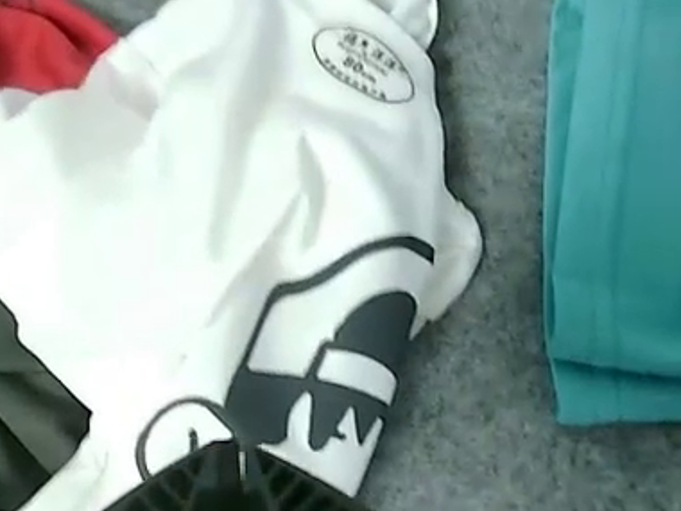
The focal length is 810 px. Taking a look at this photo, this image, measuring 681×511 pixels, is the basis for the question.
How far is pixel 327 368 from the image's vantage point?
213mm

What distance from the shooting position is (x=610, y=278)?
0.798ft

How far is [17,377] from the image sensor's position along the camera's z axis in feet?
0.785

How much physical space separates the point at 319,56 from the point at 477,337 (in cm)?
10.0

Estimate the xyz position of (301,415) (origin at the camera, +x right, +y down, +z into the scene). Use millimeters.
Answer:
(-10, 42, 210)

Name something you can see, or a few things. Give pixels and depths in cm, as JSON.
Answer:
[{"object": "white shirt", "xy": [199, 199], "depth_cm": 19.8}]

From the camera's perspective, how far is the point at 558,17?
0.908 ft

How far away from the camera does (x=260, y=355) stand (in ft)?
0.682

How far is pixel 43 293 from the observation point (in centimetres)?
19.2

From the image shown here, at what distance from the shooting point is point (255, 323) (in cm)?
21.0

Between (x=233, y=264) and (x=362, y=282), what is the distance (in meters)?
0.039

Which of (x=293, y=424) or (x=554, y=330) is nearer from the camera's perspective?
(x=293, y=424)

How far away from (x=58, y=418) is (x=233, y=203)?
0.312 ft

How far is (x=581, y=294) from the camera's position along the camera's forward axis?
24.3 centimetres

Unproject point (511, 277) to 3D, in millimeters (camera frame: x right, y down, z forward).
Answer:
(55, 7, 265)

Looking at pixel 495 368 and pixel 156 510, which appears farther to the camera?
pixel 495 368

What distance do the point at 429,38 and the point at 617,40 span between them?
0.184 feet

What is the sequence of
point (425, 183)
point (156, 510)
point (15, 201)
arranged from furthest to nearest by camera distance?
point (425, 183), point (15, 201), point (156, 510)
